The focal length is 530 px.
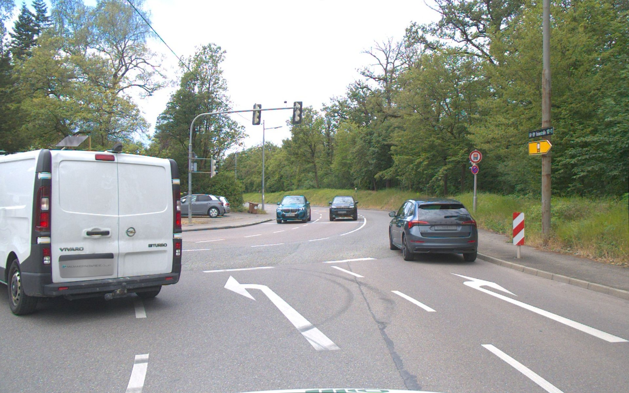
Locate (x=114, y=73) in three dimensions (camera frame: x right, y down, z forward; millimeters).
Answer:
(-17106, -9543, 44084)

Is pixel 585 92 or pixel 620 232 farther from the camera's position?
pixel 585 92

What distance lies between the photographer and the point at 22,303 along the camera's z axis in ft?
20.5

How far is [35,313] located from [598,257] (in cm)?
1124

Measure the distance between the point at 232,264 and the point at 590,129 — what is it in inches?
578

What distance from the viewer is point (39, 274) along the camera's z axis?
568cm

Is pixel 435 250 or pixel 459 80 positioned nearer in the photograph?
pixel 435 250

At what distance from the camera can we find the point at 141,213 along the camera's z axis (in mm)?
6406

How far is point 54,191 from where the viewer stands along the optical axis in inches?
225

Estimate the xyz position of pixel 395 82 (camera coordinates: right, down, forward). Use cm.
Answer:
(823, -1140, 5703)

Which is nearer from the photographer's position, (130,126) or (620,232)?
(620,232)

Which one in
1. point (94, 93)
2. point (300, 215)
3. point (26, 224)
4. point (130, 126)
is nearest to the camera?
point (26, 224)

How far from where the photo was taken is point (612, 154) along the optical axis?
19041 mm

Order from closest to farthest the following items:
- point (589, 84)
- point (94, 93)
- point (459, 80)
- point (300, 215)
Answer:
point (589, 84) < point (300, 215) < point (94, 93) < point (459, 80)

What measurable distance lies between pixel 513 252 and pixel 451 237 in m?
2.40

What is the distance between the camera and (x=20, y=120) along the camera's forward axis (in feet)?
104

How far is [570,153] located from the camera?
763 inches

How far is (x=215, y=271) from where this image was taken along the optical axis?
406 inches

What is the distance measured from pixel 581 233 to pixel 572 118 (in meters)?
12.7

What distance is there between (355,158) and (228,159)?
32473 mm

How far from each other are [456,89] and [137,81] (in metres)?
26.9

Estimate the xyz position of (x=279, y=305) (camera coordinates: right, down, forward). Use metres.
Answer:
(-0.55, 1.45, 7.17)

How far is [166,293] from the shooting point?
6639 millimetres
